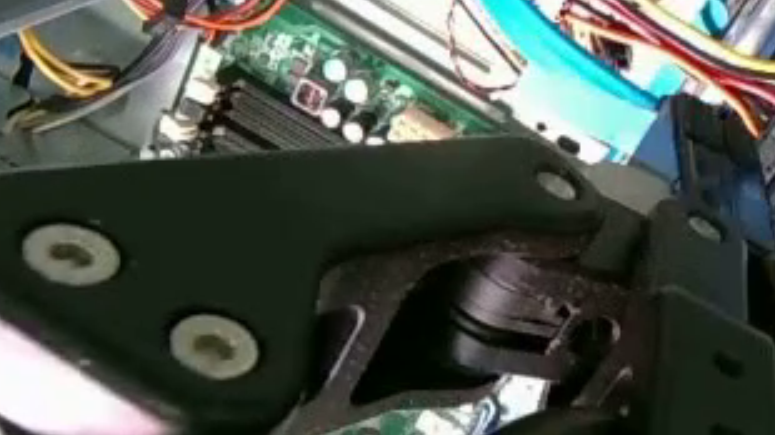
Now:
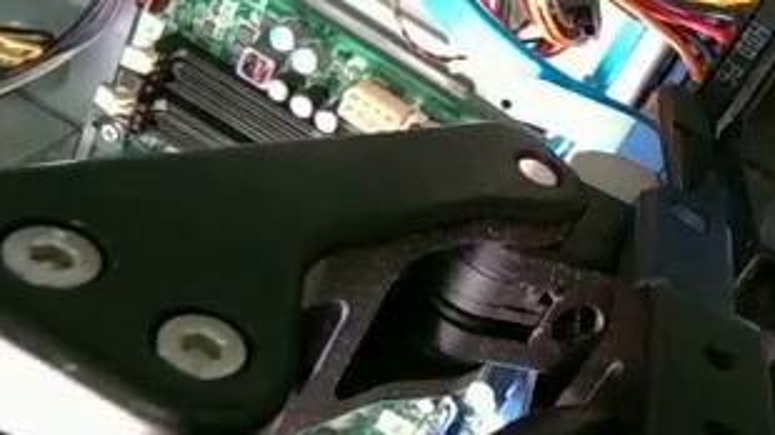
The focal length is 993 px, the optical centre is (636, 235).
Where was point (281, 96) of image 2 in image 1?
[334, 123]
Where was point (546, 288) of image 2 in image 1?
moved
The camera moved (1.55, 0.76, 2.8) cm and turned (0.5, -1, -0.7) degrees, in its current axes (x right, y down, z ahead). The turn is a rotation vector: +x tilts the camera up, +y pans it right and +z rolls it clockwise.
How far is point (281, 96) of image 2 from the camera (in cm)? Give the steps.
Same point in image 1: (334, 123)
Lens distortion: small
Without the rotation = (334, 123) rotated by (-0.5, 1, 0.7) degrees = (354, 129)
Disparity in x = 354 - 281 = 73 px
Pixels from centre = 354 - 636 = -282 px
Depth = (focal length * move right - pixels from centre * move ahead) / disparity = (993 * 1.55 - (-282) * 2.8) / 73 = (1539.15 - (-789.6)) / 73 = 2328.75 / 73 = 31.9 cm
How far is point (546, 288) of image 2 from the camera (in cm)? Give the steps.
Same point in image 1: it moved, so can't triangulate
Estimated depth: about 11.2 cm
